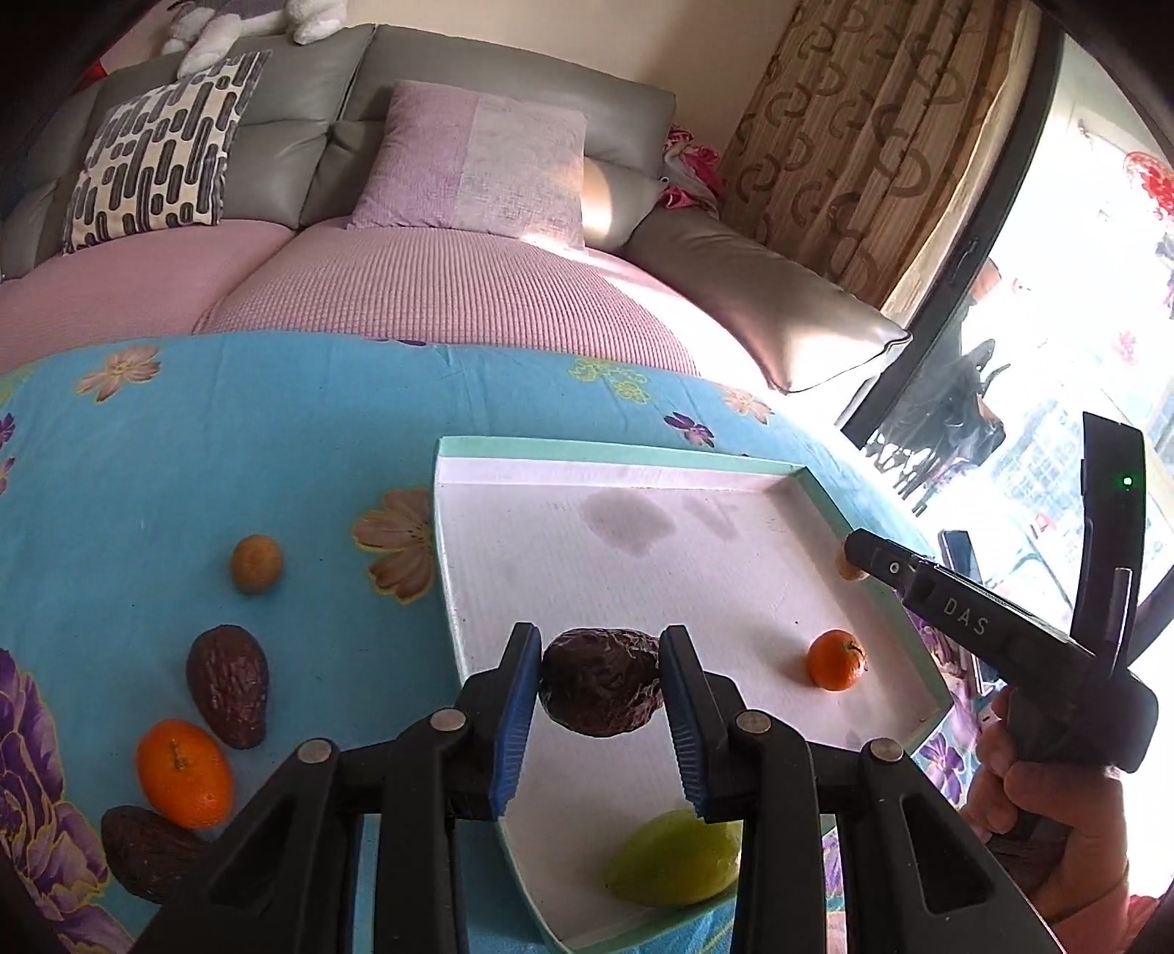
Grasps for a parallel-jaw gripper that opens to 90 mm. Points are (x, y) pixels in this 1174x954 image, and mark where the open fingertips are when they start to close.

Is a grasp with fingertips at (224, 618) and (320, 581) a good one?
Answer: No

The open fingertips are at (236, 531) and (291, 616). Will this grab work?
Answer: Yes

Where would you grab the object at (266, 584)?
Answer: [[215, 591], [305, 551]]

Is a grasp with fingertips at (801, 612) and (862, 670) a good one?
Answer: No

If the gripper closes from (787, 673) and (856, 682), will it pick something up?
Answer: Yes

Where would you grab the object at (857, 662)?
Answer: [[793, 630], [858, 688]]

